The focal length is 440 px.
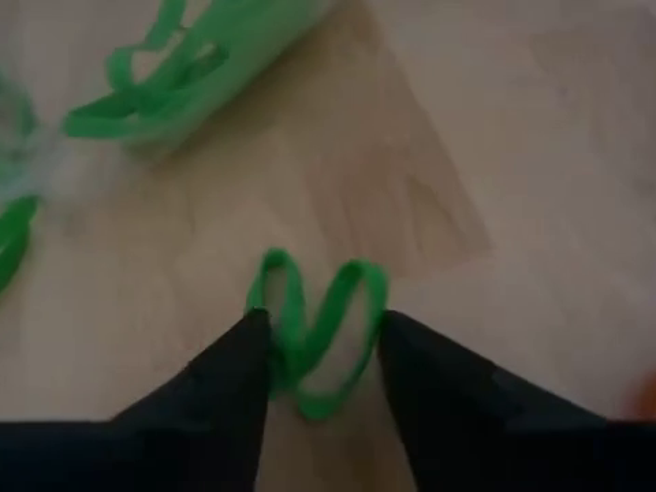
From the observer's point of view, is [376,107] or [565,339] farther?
[376,107]

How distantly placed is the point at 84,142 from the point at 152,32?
0.05 metres

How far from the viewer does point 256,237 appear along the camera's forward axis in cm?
12.0

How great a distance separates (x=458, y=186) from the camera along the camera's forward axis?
127 mm

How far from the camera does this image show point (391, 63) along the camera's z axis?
0.14 metres

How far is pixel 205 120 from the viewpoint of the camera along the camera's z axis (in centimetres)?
13.5

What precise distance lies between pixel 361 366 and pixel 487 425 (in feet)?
0.15

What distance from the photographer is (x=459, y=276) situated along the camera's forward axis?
11.6cm

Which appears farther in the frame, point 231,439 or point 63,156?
point 63,156

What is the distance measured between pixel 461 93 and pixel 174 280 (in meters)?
0.10

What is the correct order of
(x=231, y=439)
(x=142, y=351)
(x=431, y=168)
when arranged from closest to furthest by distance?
(x=231, y=439), (x=142, y=351), (x=431, y=168)

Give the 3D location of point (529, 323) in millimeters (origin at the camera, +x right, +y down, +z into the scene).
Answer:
(48, 19, 111)

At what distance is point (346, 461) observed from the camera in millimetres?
99

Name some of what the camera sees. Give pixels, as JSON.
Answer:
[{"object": "single green band", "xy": [315, 335]}]

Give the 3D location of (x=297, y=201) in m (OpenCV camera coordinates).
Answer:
(-0.009, -0.013, 0.125)

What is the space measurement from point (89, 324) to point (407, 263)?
0.279 ft

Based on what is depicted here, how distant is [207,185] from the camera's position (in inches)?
5.02

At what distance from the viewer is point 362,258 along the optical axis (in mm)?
118
